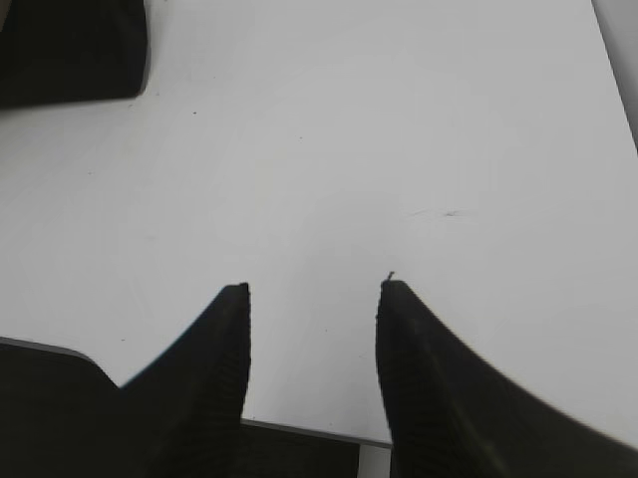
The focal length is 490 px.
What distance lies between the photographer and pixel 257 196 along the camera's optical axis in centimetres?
36.1

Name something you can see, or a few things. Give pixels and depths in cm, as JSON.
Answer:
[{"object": "bag", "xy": [70, 50], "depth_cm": 36.2}]

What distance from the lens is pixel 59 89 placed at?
15.07 inches

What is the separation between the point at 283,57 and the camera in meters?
0.439

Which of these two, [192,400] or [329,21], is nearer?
[192,400]

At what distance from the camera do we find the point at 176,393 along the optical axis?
0.073m

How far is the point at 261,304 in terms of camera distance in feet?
1.046

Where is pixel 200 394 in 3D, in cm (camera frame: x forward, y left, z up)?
(7.3, 1.8, -2.6)

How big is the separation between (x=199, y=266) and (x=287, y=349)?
0.269 ft

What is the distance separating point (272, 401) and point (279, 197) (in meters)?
0.144

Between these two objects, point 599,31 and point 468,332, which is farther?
point 599,31

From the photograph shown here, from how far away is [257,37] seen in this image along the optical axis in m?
0.451

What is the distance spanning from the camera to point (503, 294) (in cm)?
33.2

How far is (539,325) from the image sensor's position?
32.2cm

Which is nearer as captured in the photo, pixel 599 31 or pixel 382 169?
pixel 382 169

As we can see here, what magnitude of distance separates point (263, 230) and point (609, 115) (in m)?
0.314

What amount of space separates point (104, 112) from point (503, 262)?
32.7cm

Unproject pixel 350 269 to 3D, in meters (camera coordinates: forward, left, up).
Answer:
(0.335, -0.020, -0.033)
